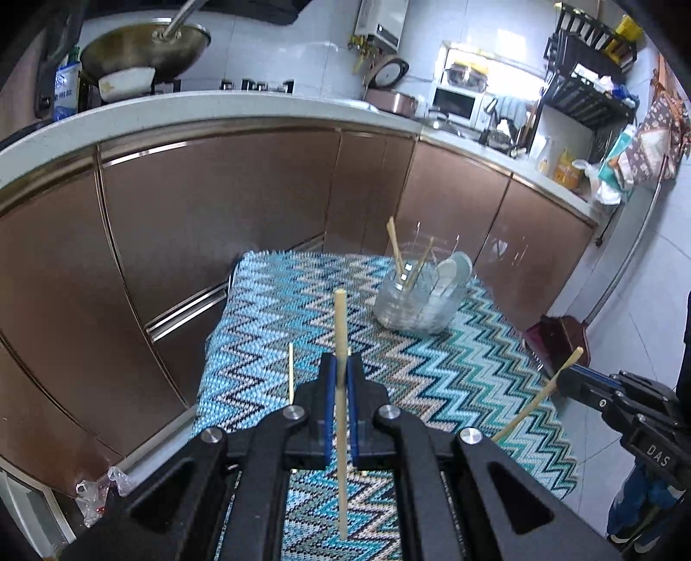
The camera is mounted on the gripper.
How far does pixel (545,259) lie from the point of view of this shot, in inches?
36.2 in
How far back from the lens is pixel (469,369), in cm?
40.7 cm
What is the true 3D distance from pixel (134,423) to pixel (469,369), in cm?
73.4 cm
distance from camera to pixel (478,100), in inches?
43.6 in
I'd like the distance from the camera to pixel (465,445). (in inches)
2.4 in
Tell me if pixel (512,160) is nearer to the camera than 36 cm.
no
